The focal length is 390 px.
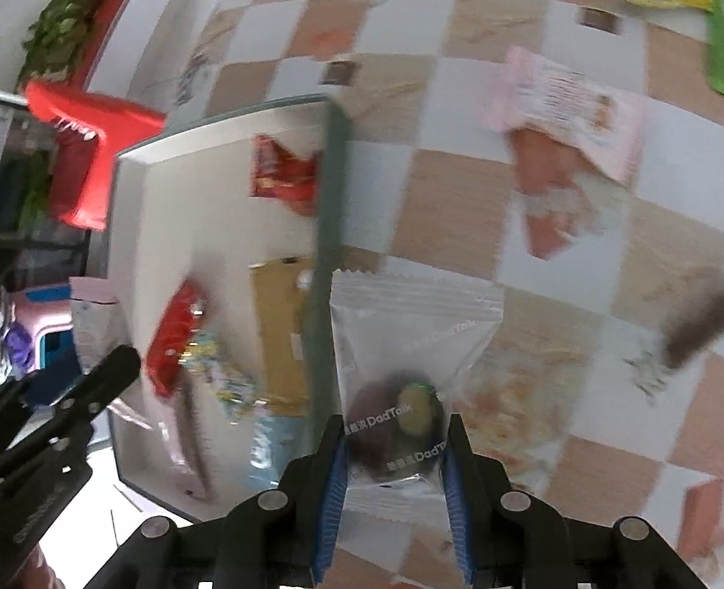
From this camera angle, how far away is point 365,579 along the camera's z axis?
22.5 centimetres

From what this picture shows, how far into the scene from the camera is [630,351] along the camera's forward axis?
0.168m

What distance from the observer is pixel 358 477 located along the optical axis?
11.3cm

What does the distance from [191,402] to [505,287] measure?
0.238 m

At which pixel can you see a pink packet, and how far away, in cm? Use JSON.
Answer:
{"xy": [571, 106], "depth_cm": 16.6}

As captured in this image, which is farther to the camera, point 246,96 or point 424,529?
point 246,96

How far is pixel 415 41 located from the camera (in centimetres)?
22.1

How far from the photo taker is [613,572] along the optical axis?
1.96 inches

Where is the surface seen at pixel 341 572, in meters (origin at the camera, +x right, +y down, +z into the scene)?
(-0.019, 0.198, 0.233)

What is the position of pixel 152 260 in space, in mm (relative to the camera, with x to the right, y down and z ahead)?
(-178, -31, 301)

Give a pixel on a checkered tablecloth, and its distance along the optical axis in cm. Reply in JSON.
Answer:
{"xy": [615, 246], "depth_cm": 17.3}

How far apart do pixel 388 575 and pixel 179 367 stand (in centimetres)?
21.6

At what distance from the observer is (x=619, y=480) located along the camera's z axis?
0.541 feet

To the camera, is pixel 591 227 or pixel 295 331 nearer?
pixel 591 227

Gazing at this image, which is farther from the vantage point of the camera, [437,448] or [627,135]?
[627,135]

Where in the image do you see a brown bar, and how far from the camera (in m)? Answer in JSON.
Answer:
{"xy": [711, 323], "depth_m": 0.148}

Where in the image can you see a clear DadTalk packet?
(405, 361)

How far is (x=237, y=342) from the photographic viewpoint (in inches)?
10.25

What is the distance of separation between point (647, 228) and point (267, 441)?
25.8 cm

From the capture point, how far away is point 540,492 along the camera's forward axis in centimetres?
18.4
